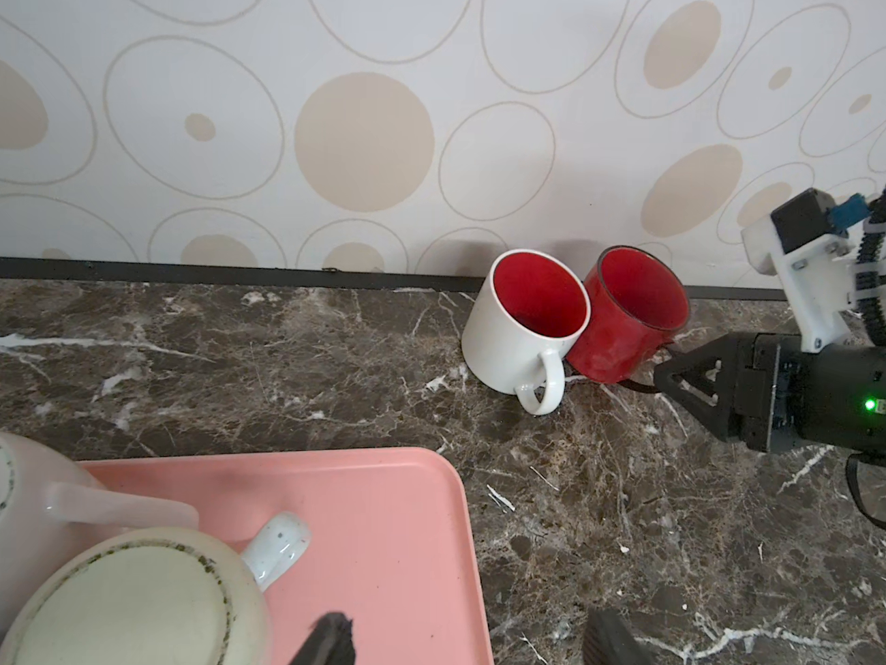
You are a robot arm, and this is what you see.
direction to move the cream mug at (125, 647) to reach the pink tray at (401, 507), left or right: right
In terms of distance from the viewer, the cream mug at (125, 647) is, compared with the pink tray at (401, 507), closer.
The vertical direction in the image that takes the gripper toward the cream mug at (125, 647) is down.
